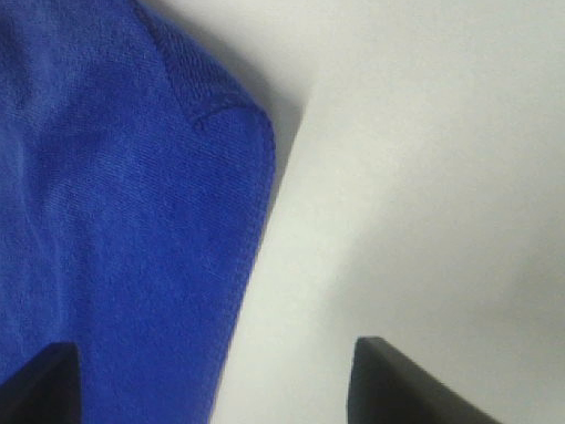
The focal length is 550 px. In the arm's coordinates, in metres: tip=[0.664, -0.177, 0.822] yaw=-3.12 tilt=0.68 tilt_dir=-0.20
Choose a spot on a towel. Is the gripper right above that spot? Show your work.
Towel: pixel (22, 210)
Going straight down, the gripper lands at: (355, 290)
Error right in the picture ≈ -0.161 m
Error up in the picture ≈ 0.008 m
Picture right, in the arm's axes = (cos(yaw), sin(yaw)) = (cos(-3.12), sin(-3.12)) = (-1.000, -0.022)
Picture up, in the arm's axes = (-sin(yaw), cos(yaw)) = (0.022, -1.000)
Move = error right × picture right + error up × picture up = -0.161 × (-1.000, -0.022) + 0.008 × (0.022, -1.000) = (0.161, -0.004) m
Target = tip + move = (0.664, -0.177) + (0.161, -0.004) = (0.825, -0.181) m
Distance to move = √(0.161² + (-0.004)²) = 0.161 m
Lined up (within 0.02 m)? 0.161 ≥ 0.02, so no
